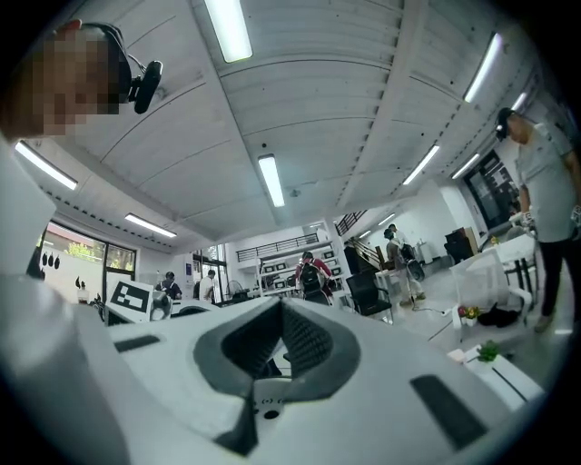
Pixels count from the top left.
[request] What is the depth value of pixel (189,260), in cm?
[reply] Pixel (189,260) has a depth from the camera of 408.7 centimetres.
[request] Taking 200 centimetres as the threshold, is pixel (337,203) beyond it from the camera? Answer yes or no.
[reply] Yes.
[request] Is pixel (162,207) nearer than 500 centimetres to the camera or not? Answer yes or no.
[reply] Yes.
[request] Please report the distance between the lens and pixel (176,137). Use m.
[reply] Pixel (176,137) appears at a camera distance of 1.165 metres.
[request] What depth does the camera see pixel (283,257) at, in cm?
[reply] Relative to the camera, pixel (283,257) sits at a depth of 341.0 centimetres.
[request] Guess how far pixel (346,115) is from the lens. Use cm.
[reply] From where the picture was taken, pixel (346,115) is about 137.7 centimetres away.
